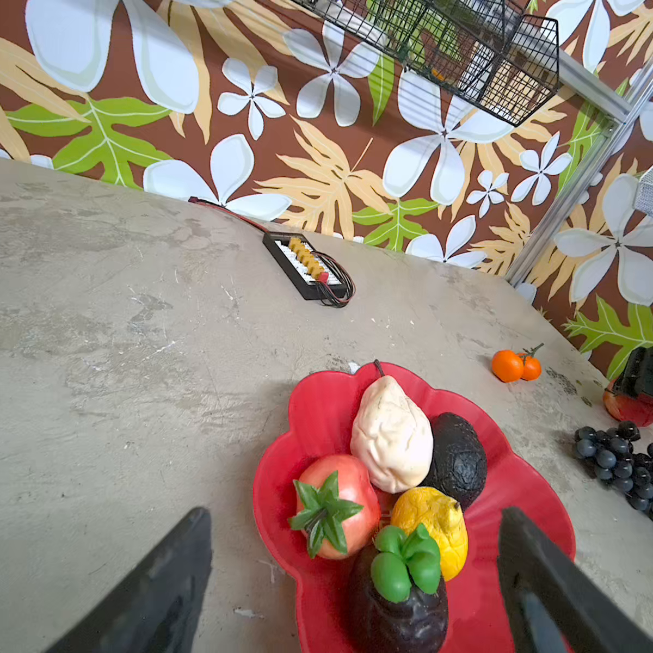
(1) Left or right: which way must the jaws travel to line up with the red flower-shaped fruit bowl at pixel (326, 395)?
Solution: left
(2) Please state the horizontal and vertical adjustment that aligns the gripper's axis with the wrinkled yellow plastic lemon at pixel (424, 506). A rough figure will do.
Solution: right 5 cm, down 14 cm
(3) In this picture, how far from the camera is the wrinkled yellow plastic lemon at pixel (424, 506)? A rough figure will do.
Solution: around 26 cm
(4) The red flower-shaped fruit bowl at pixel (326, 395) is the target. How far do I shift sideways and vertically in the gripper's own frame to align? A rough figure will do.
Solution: left 2 cm, down 10 cm
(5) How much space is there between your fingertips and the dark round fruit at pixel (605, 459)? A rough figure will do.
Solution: around 43 cm
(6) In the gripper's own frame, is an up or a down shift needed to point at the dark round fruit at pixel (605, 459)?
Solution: down
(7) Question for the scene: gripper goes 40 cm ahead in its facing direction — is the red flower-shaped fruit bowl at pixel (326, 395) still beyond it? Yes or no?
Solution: no
